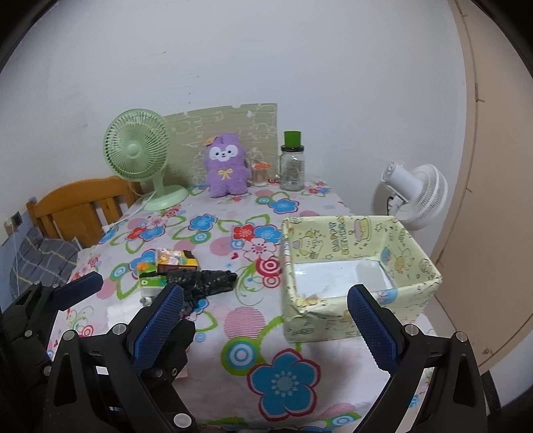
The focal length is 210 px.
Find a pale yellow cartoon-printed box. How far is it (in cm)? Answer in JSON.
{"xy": [311, 239], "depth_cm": 31.8}
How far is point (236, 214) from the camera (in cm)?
53.5
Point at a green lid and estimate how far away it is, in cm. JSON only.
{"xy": [293, 137], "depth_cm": 56.7}
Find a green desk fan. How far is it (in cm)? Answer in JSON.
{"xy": [136, 140], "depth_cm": 43.4}
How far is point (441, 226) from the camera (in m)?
0.948
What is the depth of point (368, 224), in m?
0.305
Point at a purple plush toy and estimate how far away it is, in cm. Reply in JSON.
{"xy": [228, 175], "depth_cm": 61.2}
